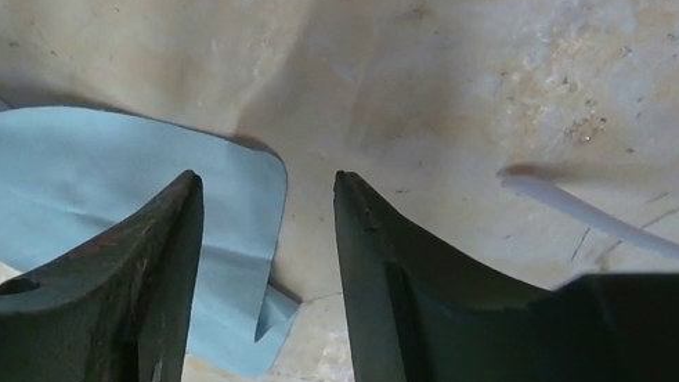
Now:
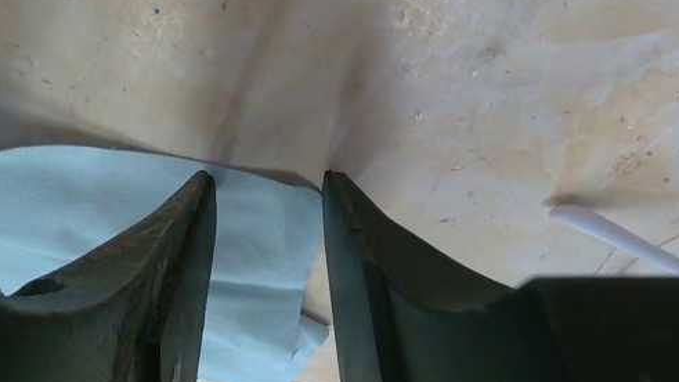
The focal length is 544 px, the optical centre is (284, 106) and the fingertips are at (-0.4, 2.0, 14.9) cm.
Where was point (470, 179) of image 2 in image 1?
[417, 146]
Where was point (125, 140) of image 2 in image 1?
[111, 102]
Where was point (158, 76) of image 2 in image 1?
[135, 46]
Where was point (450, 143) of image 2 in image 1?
[392, 107]
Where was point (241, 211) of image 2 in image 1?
[210, 174]
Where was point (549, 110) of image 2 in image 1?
[486, 71]
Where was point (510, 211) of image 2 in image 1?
[464, 182]
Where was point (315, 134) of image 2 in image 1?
[267, 99]
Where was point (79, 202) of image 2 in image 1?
[76, 158]
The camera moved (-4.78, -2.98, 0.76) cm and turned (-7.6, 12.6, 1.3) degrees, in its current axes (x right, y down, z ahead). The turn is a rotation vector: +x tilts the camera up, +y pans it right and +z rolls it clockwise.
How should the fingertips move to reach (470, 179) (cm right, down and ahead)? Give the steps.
Match in image 1: (417, 146)
Lens distortion: small
Corrected for the turn = (417, 146) rotated by (7.6, -12.6, -1.3) degrees = (295, 72)
Disparity in x = 295 - 470 = -175 px
Pixels from centre = 295 - 284 = 11 px
Depth = (focal length × move right - pixels from centre × move ahead) / disparity = (544 × (-4.78) - 11 × 0.76) / (-175) = (-2600.32 - 8.36) / (-175) = -2608.68 / (-175) = 14.9 cm
Right of the camera = (x - centre x) × depth / focal length = (470 - 284) × 14.9 / 544 = 5.1 cm
Down from the camera = (y - centre y) × depth / focal length = (179 - 106) × 14.9 / 544 = 2.0 cm
Offset = (right, down, depth) - fingertips = (5.1, 2.0, 14.9) - (-0.4, 2.0, 14.9) = (5.5, 0.0, 0.0) cm
Would closing now pinch that exact spot? no
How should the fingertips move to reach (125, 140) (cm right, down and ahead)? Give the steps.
Match in image 1: (111, 102)
Lens distortion: small
Corrected for the turn = (111, 102) rotated by (7.6, -12.6, -1.3) degrees = (-37, 31)
Disparity in x = -37 - 125 = -162 px
Pixels from centre = -37 - 284 = -321 px
Depth = (focal length × move right - pixels from centre × move ahead) / disparity = (544 × (-4.78) - (-321) × 0.76) / (-162) = (-2600.32 - (-243.96)) / (-162) = -2356.36 / (-162) = 14.5 cm
Right of the camera = (x - centre x) × depth / focal length = (125 - 284) × 14.5 / 544 = -4.2 cm
Down from the camera = (y - centre y) × depth / focal length = (140 - 106) × 14.5 / 544 = 0.9 cm
Offset = (right, down, depth) - fingertips = (-4.2, 0.9, 14.5) - (-0.4, 2.0, 14.9) = (-3.8, -1.1, -0.4) cm
Would closing now pinch that exact spot? maybe
